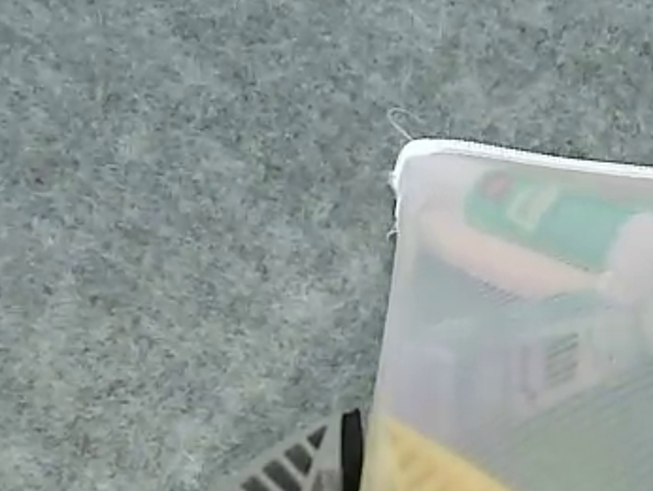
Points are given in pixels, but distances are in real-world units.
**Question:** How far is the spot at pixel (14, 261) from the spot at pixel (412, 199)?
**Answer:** Approximately 11.4cm

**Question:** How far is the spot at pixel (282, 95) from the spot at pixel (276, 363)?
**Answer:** Approximately 7.8cm

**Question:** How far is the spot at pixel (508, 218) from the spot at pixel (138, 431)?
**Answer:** Approximately 12.3cm

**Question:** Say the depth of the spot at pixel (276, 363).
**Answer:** Approximately 25.3cm

